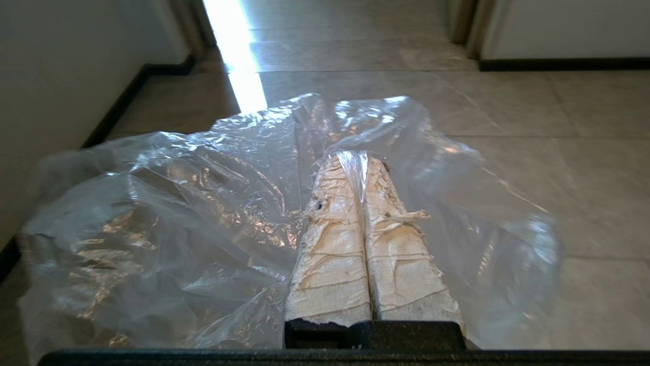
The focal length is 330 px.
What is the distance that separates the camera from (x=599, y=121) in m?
1.056

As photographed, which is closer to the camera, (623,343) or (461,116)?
(623,343)

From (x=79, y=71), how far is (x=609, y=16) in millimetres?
1758

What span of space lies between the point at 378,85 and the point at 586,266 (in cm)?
86.3

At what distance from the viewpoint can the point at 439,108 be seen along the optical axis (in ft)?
3.767

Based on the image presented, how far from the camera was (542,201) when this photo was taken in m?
0.880

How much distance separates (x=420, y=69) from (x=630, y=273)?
922 mm

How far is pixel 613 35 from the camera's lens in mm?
1125

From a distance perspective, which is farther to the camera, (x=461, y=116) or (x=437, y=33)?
(x=437, y=33)

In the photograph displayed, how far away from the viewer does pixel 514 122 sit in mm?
1078

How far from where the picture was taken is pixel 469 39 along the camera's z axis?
1.315 meters

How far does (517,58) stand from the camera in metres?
1.218

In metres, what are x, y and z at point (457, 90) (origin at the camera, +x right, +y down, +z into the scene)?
(0.486, -0.346, 1.204)

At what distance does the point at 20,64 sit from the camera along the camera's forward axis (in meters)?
0.881

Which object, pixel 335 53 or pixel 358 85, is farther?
pixel 335 53

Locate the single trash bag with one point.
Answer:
[167,219]

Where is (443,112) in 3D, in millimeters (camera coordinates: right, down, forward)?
(408, -248, 1132)

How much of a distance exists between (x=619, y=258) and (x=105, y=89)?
1621 millimetres
